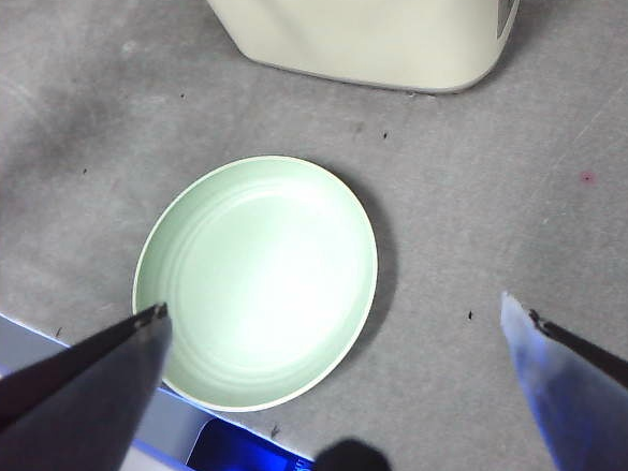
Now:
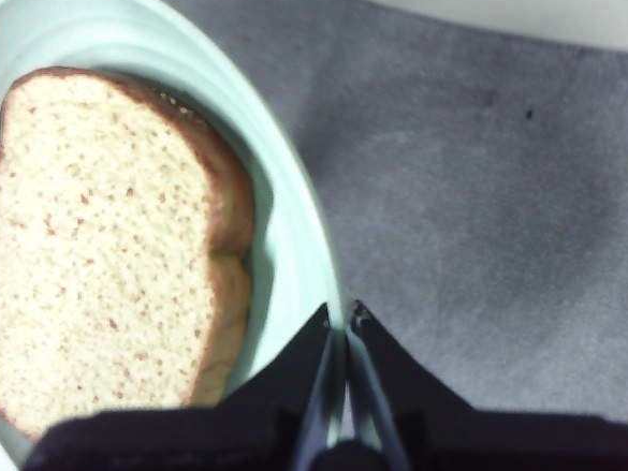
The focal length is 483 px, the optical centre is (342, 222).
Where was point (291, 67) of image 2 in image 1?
[218, 113]
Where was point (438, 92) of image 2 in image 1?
[325, 124]
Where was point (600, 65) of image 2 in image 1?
[426, 104]
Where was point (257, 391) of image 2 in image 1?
on the gripper
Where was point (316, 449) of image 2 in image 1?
on the gripper
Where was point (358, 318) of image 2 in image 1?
on the gripper
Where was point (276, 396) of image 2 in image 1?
on the gripper
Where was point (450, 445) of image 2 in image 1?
on the gripper
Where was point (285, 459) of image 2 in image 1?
on the gripper
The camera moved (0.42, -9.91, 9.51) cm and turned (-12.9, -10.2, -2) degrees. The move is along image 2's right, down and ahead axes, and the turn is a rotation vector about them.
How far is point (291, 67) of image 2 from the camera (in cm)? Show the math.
In image 1: (218, 113)
Lens distortion: small
With the camera's turn undone = (218, 113) rotated by (12.9, 10.2, 2) degrees = (307, -8)
Shift in y = -8 - 67 = -75 px
Pixels from centre = -8 - 222 = -230 px
Depth = (focal length × move down - pixels from centre × move ahead) / shift = (483 × (-9.91) - (-230) × 9.51) / (-75) = (-4786.53 - (-2187.3)) / (-75) = -2599.23 / (-75) = 34.7 cm
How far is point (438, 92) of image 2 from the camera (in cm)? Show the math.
In image 1: (325, 124)
Lens distortion: small
With the camera's turn undone = (325, 124) rotated by (12.9, 10.2, 2) degrees = (420, 2)
Shift in y = 2 - 92 = -90 px
Pixels from centre = 2 - 222 = -220 px
Depth = (focal length × move down - pixels from centre × move ahead) / shift = (483 × (-9.91) - (-220) × 9.51) / (-90) = (-4786.53 - (-2092.2)) / (-90) = -2694.33 / (-90) = 29.9 cm
